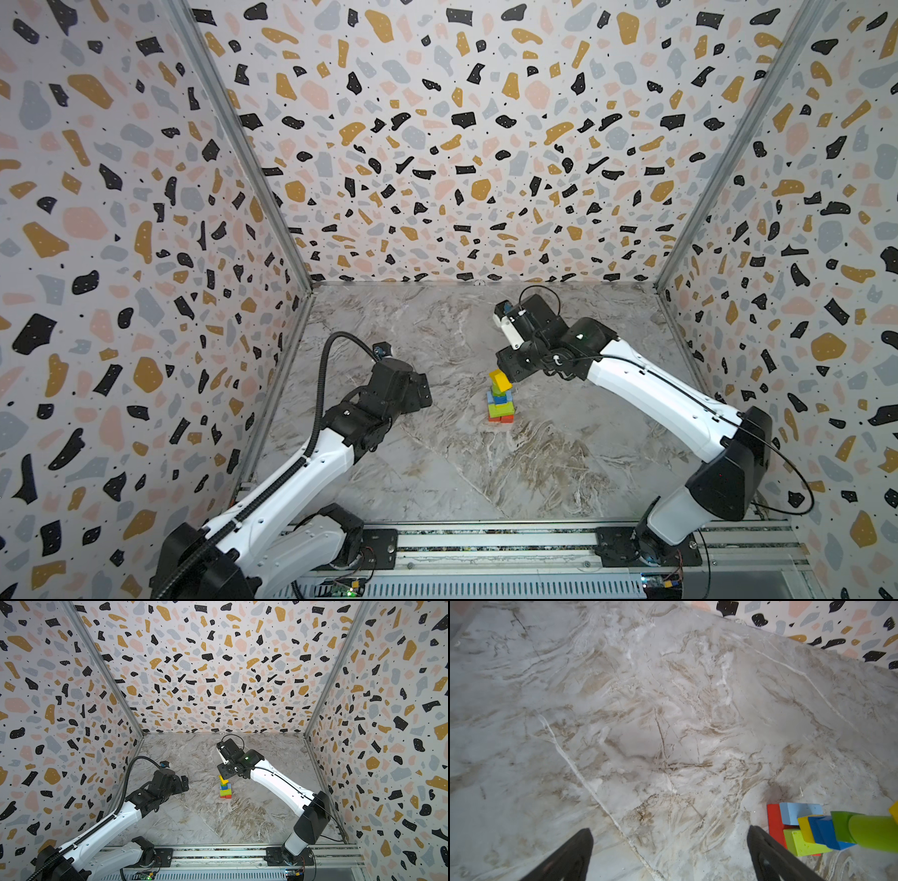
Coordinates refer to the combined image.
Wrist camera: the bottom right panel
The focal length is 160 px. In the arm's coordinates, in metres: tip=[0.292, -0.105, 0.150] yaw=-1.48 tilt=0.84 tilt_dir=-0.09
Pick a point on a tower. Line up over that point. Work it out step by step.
Tower: at (813, 830)
Going straight down, the gripper lands at: (649, 822)
Error right in the picture ≈ 0.207 m
Error up in the picture ≈ -0.009 m
Picture right, in the arm's axes = (cos(yaw), sin(yaw)) = (cos(-1.48), sin(-1.48)) = (0.091, -0.996)
Picture up, in the arm's axes = (-sin(yaw), cos(yaw)) = (0.996, 0.091)
Move = error right × picture right + error up × picture up = 0.207 × (0.091, -0.996) + (-0.009) × (0.996, 0.091) = (0.010, -0.207) m
Goal = tip + move = (0.292, -0.105) + (0.010, -0.207) = (0.302, -0.312) m
Length of the move = √(0.010² + (-0.207)²) = 0.207 m
Already lined up (within 0.02 m)? 0.207 ≥ 0.02, so no
